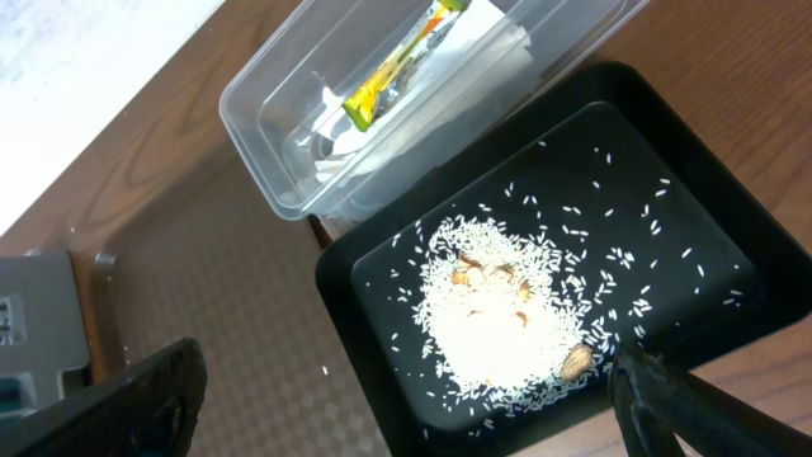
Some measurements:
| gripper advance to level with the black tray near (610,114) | 9.2in |
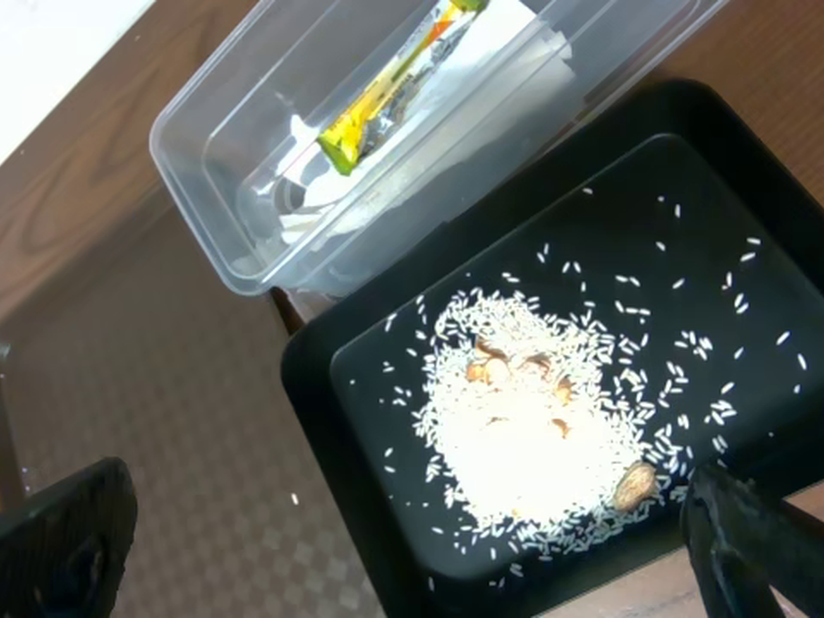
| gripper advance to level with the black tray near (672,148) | 9.3in |
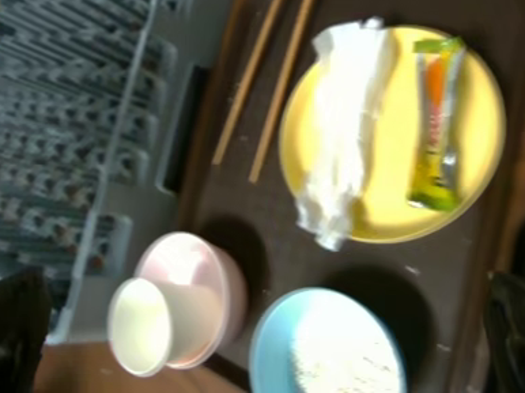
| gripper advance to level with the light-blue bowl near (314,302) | 7.9in |
